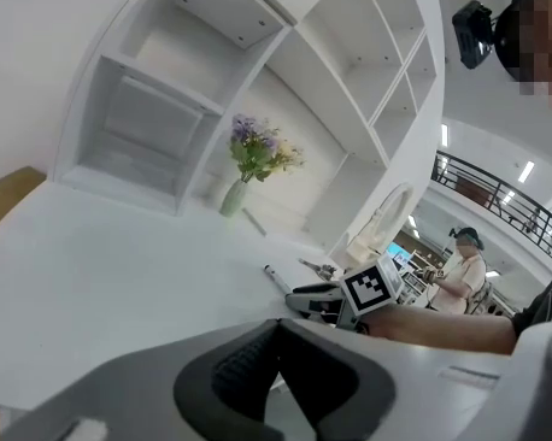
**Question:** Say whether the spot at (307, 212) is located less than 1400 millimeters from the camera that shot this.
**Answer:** Yes

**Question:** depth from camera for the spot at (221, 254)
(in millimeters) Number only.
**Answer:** 365

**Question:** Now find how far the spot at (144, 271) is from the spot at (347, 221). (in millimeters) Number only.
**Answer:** 825

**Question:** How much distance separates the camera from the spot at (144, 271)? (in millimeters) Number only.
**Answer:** 211

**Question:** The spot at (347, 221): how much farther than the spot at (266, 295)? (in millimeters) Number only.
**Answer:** 517

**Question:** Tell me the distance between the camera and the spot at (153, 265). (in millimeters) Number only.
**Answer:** 232

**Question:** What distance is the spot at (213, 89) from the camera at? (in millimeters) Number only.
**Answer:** 477

